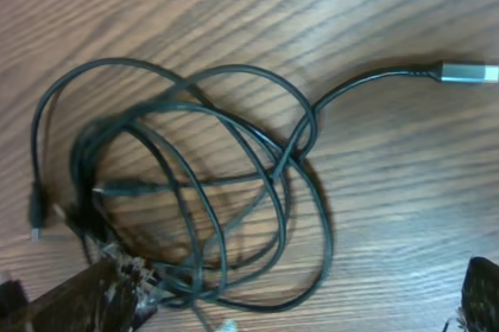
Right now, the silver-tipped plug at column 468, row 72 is 14 cm from the gripper tips.
